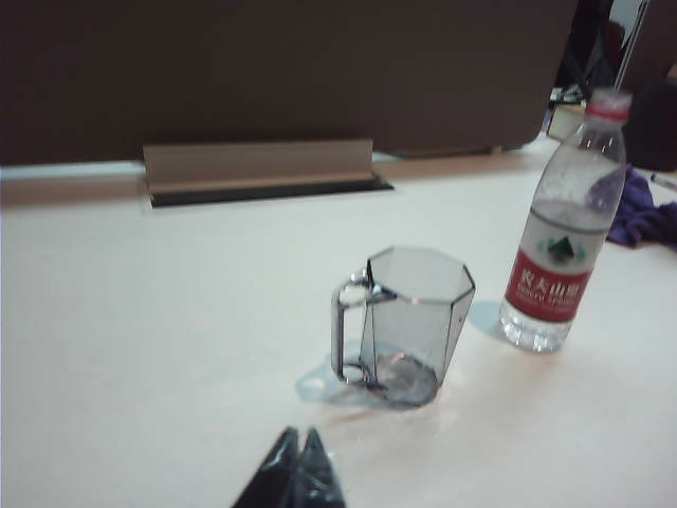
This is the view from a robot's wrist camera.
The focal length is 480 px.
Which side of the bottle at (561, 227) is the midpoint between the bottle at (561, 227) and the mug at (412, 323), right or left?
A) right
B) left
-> B
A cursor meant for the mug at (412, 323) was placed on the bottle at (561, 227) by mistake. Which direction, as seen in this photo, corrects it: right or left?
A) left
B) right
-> A
